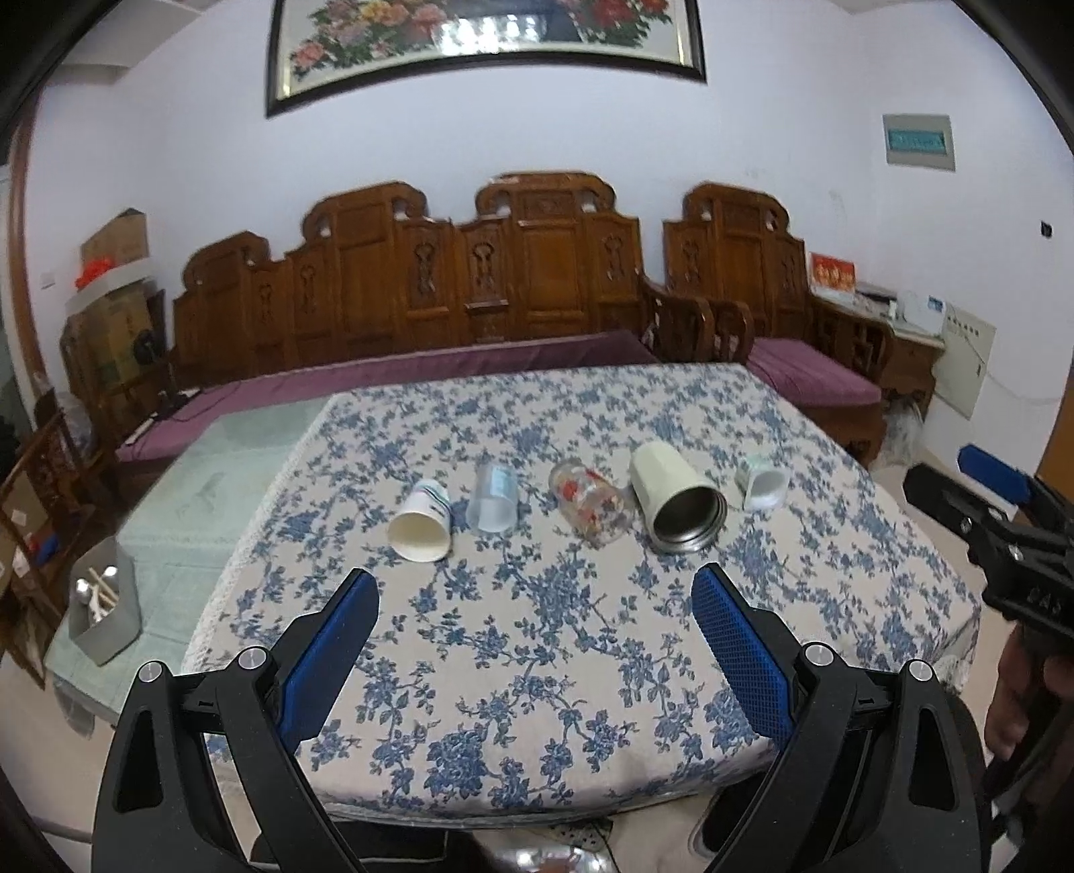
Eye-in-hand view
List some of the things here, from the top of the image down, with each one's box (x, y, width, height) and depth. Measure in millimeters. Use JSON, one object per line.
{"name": "wooden sofa", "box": [88, 173, 568, 319], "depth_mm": 1404}
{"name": "wooden sofa", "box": [665, 183, 225, 284], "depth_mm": 1408}
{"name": "white paper cup", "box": [630, 441, 96, 112], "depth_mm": 455}
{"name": "small white cup", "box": [736, 455, 53, 57], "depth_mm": 482}
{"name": "clear plastic cup", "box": [549, 458, 86, 90], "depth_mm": 500}
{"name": "clear plastic cup", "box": [466, 463, 52, 71], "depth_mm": 467}
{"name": "white paper cup", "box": [388, 479, 63, 84], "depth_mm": 432}

